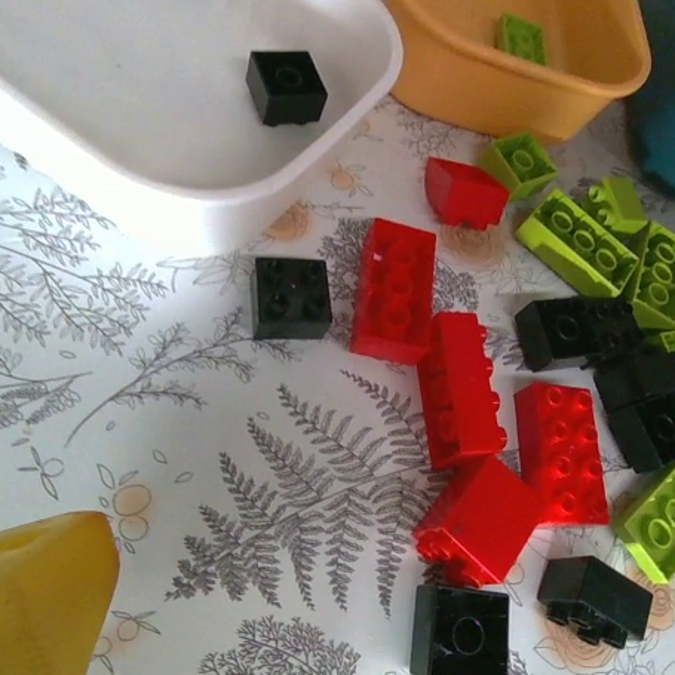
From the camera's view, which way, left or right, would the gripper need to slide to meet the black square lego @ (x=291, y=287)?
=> Left.
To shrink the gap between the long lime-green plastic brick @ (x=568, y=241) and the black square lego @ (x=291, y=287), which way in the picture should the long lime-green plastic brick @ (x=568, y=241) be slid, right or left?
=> Left.
